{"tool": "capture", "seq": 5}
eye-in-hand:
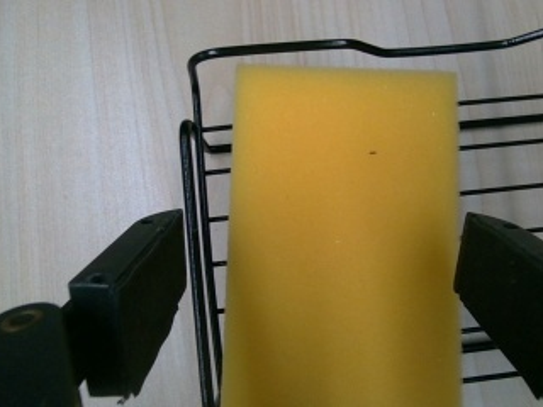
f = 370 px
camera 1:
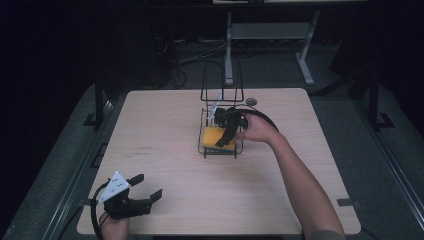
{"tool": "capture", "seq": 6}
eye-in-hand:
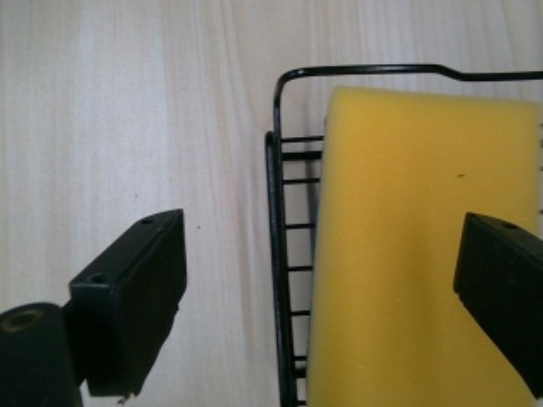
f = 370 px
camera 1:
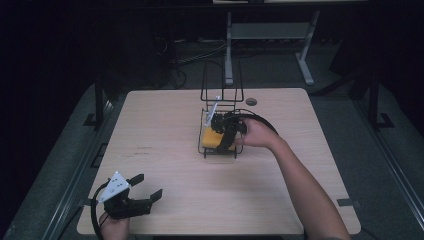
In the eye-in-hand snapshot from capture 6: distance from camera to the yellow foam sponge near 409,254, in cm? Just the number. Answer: 11.5
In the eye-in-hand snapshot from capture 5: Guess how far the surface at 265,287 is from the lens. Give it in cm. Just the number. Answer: 10.8
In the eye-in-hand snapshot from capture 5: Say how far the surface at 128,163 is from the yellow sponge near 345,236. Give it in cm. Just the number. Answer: 12.0
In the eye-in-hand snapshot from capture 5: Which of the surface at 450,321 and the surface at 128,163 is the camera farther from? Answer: surface at 128,163
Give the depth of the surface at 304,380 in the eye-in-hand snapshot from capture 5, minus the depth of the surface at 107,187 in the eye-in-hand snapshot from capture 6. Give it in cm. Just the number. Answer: -8.4
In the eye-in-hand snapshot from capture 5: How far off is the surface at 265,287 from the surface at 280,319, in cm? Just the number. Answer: 1.0
